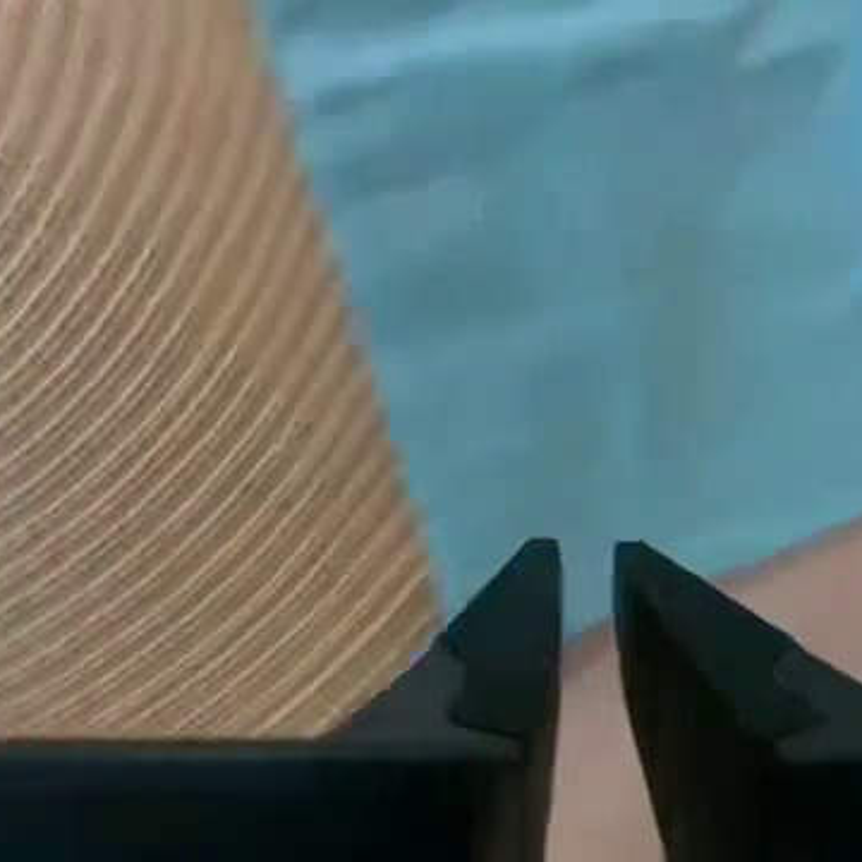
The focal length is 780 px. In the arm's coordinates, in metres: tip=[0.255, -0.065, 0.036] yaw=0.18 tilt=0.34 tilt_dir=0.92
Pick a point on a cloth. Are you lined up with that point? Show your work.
Cloth: pixel (784, 247)
Going straight down, the gripper lands at: (506, 508)
Gap right in the picture ≈ 0.057 m
Gap up in the picture ≈ 0.052 m
Picture right, in the arm's axes = (cos(yaw), sin(yaw)) = (cos(0.18), sin(0.18)) = (0.984, 0.179)
Picture up, in the arm's axes = (-sin(yaw), cos(yaw)) = (-0.179, 0.984)
Move = gap right * picture right + gap up * picture up = 0.057 * (0.984, 0.179) + 0.052 * (-0.179, 0.984) = (0.047, 0.061) m
Target = tip + move = (0.255, -0.065) + (0.047, 0.061) = (0.302, -0.004) m
Distance to move = sqrt(0.047^2 + 0.061^2) = 0.077 m
Lined up (within 0.02 m)? 0.077 >= 0.02, so no
